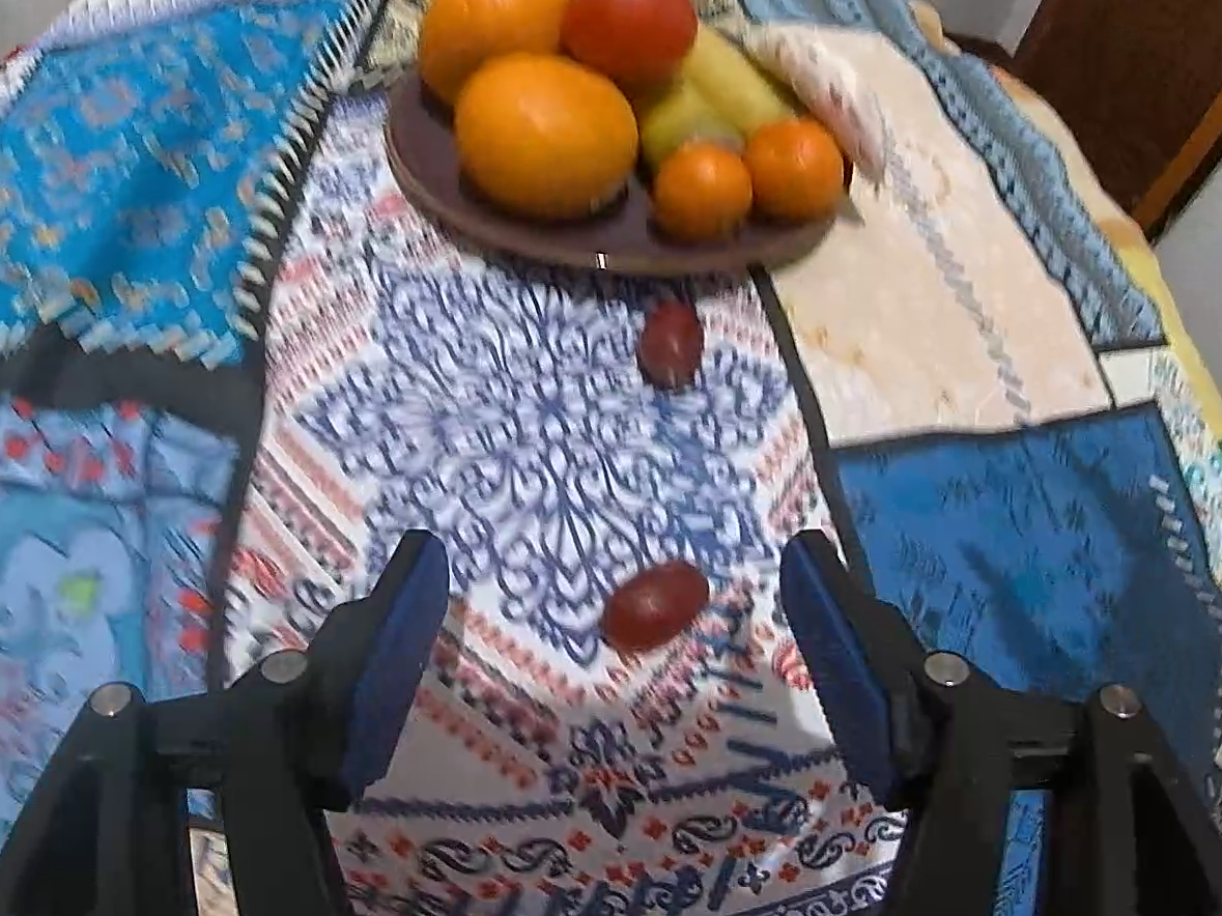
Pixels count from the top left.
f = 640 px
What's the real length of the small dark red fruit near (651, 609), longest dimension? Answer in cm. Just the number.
3

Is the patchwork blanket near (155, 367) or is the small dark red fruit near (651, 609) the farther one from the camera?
patchwork blanket

